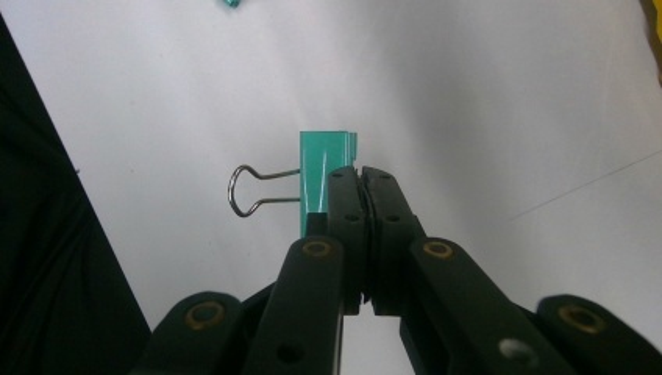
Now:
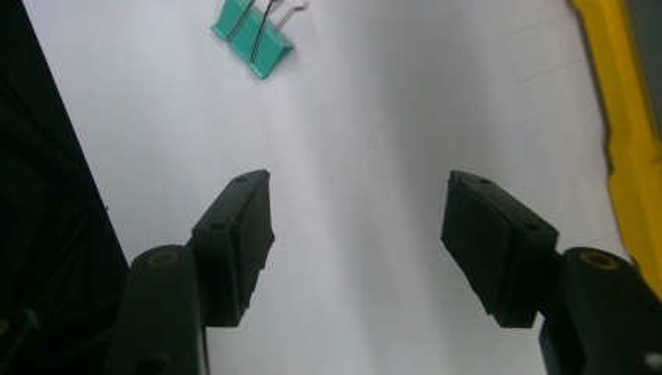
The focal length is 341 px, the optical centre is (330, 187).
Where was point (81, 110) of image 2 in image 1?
[43, 64]
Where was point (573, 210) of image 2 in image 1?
[621, 117]
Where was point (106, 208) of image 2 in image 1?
[77, 172]
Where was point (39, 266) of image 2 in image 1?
[34, 263]
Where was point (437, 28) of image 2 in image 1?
out of view
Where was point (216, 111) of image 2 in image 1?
[186, 49]
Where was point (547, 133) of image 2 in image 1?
[573, 29]
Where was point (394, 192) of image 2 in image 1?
[397, 119]
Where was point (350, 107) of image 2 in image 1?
[334, 27]
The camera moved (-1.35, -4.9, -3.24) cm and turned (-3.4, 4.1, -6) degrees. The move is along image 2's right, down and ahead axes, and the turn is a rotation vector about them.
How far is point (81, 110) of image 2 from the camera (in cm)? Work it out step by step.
Match in image 1: (43, 64)
Lens distortion: small
Without the rotation = (43, 64) rotated by (3.4, -4.1, 6) degrees = (7, -2)
Disparity in y = -2 − 110 = -112 px
Pixels from centre = -2 − 187 = -189 px
Depth = (focal length × move down − pixels from centre × move ahead) / disparity = (341 × (-4.9) − (-189) × (-3.24)) / (-112) = (-1670.9 − 612.36) / (-112) = -2283.26 / (-112) = 20.4 cm
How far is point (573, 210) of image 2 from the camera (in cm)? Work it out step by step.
Match in image 1: (621, 117)
Lens distortion: small
Without the rotation = (621, 117) rotated by (3.4, -4.1, 6) degrees = (590, 129)
Disparity in y = 129 − 210 = -81 px
Pixels from centre = 129 − 187 = -58 px
Depth = (focal length × move down − pixels from centre × move ahead) / disparity = (341 × (-4.9) − (-58) × (-3.24)) / (-81) = (-1670.9 − 187.92) / (-81) = -1858.82 / (-81) = 22.9 cm
